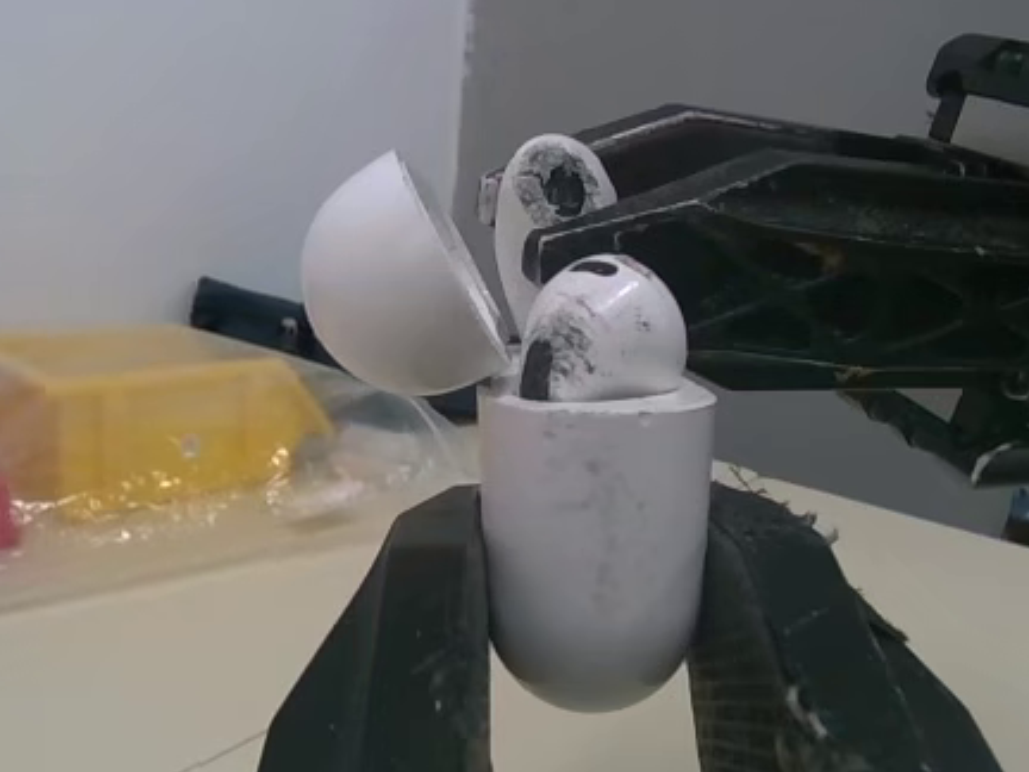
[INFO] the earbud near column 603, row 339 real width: 14 millimetres
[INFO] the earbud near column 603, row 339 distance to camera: 77 millimetres
